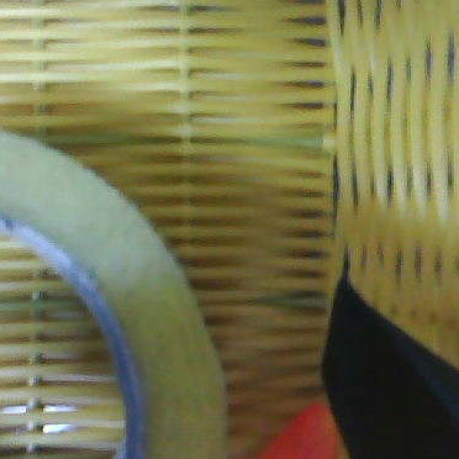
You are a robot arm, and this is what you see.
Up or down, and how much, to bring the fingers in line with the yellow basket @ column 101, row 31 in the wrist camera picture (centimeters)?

5.2 cm up

